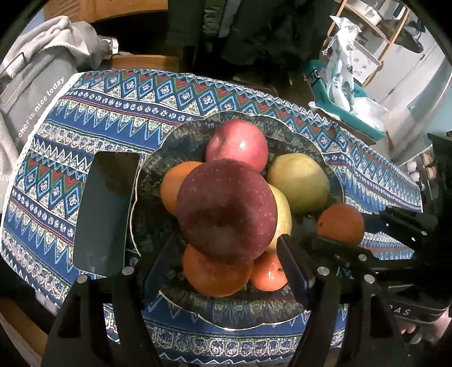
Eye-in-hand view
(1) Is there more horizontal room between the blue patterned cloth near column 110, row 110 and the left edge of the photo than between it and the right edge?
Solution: No.
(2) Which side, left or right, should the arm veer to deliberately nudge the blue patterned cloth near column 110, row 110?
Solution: Left.
